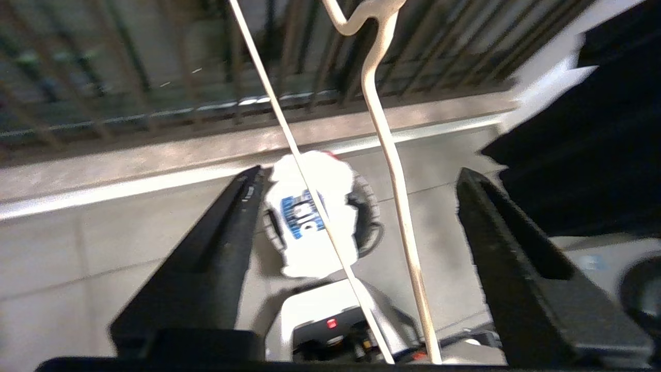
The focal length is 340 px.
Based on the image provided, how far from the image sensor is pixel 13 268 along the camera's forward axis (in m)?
1.133

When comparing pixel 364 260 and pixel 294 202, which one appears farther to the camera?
pixel 364 260

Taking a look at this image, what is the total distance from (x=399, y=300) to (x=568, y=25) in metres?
1.212

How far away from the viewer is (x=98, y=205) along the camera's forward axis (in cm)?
123.8

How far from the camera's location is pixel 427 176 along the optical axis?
1612mm

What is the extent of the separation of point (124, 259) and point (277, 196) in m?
0.661

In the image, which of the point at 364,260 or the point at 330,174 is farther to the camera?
the point at 364,260

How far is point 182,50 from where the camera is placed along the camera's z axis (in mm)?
769

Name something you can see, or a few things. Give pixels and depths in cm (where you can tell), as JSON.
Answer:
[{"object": "laundry basket", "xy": [369, 206], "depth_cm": 115.6}, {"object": "hanger", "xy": [390, 155]}]

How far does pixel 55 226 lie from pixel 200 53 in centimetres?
89.7

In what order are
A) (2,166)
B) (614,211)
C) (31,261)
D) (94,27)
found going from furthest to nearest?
(31,261) → (2,166) → (614,211) → (94,27)

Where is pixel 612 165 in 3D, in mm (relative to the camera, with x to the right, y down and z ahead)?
(623, -54, 745)

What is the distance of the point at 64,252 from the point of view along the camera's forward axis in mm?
1178

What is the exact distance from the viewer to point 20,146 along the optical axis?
0.941m

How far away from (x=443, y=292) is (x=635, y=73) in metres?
1.066

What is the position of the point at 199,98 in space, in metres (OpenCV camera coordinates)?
(-0.387, -0.265, 0.977)

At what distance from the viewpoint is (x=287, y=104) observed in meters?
1.167

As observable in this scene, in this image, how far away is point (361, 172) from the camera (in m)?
1.547
